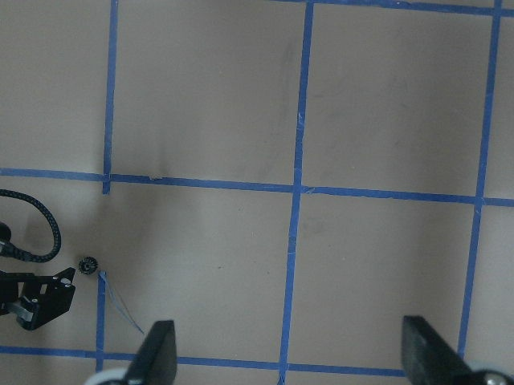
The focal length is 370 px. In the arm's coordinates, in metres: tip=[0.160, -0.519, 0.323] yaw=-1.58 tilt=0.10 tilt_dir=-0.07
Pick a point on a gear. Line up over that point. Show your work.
Gear: at (88, 265)
Going straight down, the gripper lands at: (267, 233)
Offset right in the image ~ -0.235 m
Offset up in the image ~ -0.036 m
Image right, in the arm's axes = (cos(yaw), sin(yaw)) = (cos(-1.58), sin(-1.58)) = (-0.009, -1.000)
Image up, in the arm's axes = (-sin(yaw), cos(yaw)) = (1.000, -0.009)
Move = offset right * image right + offset up * image up = -0.235 * (-0.009, -1.000) + (-0.036) * (1.000, -0.009) = (-0.034, 0.235) m
Goal = tip + move = (0.160, -0.519) + (-0.034, 0.235) = (0.126, -0.284) m
Length of the move = sqrt((-0.034)**2 + 0.235**2) = 0.237 m
Lined up before moving (within 0.02 m)? 0.237 >= 0.02, so no
